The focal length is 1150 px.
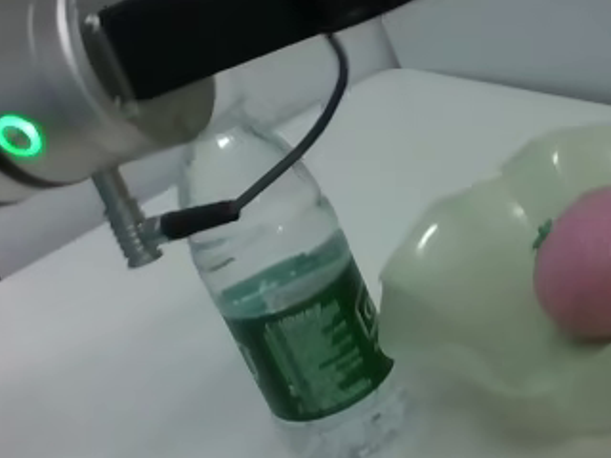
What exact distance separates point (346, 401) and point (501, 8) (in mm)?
392

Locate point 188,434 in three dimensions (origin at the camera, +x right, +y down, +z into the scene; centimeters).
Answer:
(-5.6, 9.9, 56.2)

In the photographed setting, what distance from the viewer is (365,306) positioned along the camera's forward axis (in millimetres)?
473

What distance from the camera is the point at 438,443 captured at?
0.47 m

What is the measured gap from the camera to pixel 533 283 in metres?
0.49

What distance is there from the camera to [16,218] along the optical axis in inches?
34.93

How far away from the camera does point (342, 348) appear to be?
462 millimetres

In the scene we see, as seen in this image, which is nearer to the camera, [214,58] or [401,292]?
[214,58]

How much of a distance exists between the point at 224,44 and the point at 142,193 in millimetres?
636

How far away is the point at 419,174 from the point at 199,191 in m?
0.31

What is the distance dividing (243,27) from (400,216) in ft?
1.35

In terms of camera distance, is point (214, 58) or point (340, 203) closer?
point (214, 58)

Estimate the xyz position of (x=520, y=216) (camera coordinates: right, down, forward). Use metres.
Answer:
(0.102, -0.006, 0.546)

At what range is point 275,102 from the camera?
3.069 feet

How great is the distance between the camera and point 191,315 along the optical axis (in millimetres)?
681

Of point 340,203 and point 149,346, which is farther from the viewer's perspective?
point 340,203

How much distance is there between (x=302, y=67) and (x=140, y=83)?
64.4 cm

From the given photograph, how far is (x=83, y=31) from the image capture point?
30.1cm

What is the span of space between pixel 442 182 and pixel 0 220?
1.166 feet

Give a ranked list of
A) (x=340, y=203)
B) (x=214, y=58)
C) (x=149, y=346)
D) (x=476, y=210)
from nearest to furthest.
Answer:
(x=214, y=58)
(x=476, y=210)
(x=149, y=346)
(x=340, y=203)

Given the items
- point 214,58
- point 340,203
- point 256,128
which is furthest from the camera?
point 340,203

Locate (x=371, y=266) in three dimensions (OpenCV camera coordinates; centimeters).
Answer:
(3.7, 2.1, 64.4)

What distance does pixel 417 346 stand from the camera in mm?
457
